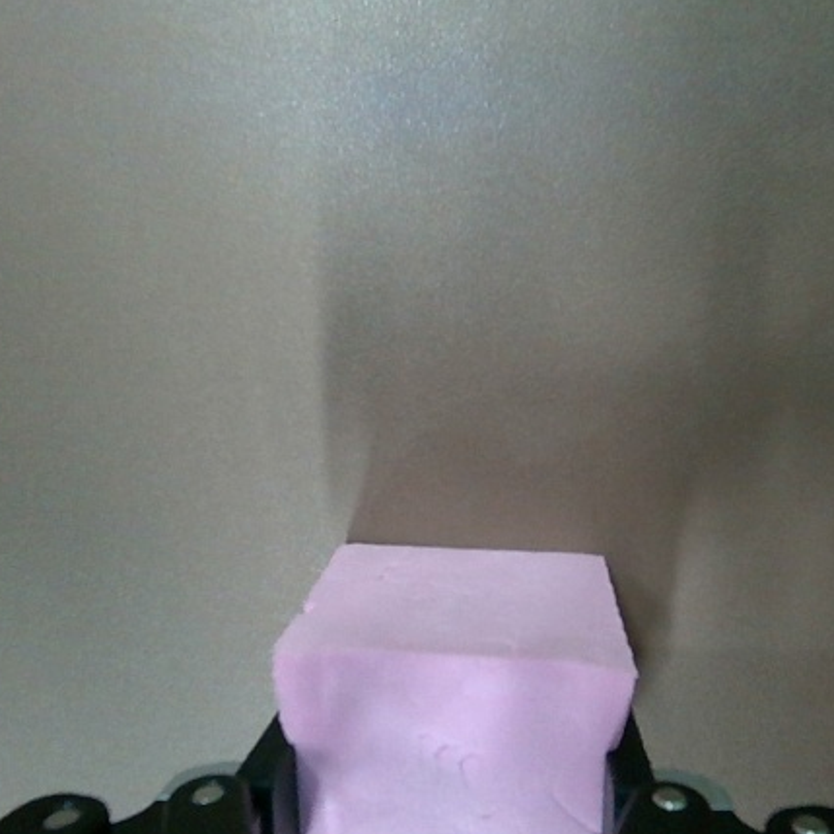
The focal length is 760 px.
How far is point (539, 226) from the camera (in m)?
0.164
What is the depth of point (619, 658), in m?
0.130
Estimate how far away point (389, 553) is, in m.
0.175
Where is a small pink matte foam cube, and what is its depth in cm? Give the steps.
Pixel: (453, 683)
Edge pixels: (286, 734), (619, 734)
Apparent span = 619 - 286 = 333 px
Real span ~ 5.8 cm
Depth = focal length * real span / apparent span = 760 * 5.8 / 333 = 13.2 cm
